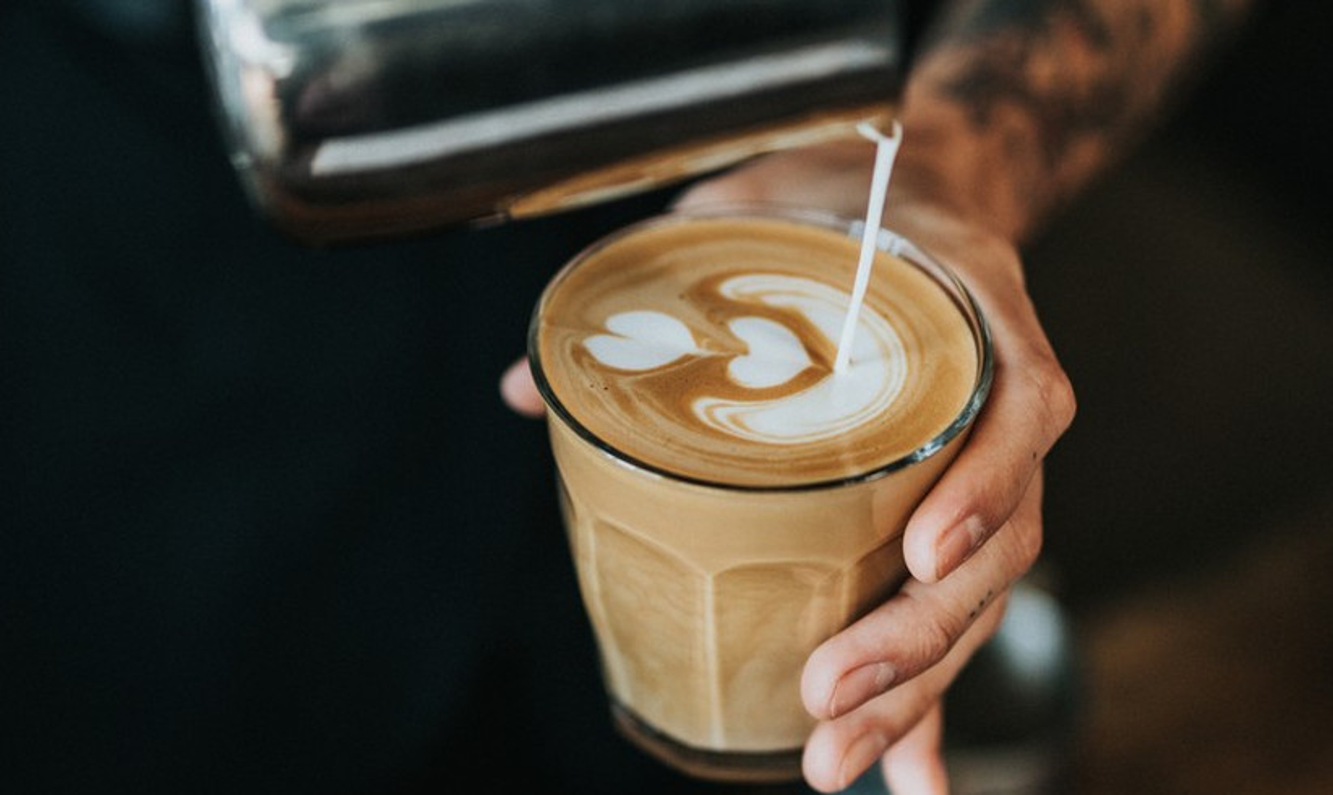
What depth would a depth sensor at the camera report for the glass cup at (733, 562)? Use a full sentence. The distance between the lens and the glass cup at (733, 562) is 351 mm.
Bigger object, the white heart shape in foam at (641, 341) or the coffee at (745, 463)? answer pls
Use a full sentence. The larger object between the white heart shape in foam at (641, 341) and the coffee at (745, 463) turns out to be the coffee.
Can you estimate how far the coffee at (745, 463) is from the glass cup at (733, 562)? Use a full sentence. A string stretched from the glass cup at (733, 562) to the coffee at (745, 463) would measure 19 mm.
is the coffee at (745, 463) thinner than 100 mm across Yes.
how long the glass cup at (733, 562) in real life
Use a full sentence. The true length of the glass cup at (733, 562), not its pixel size, is 103 mm.
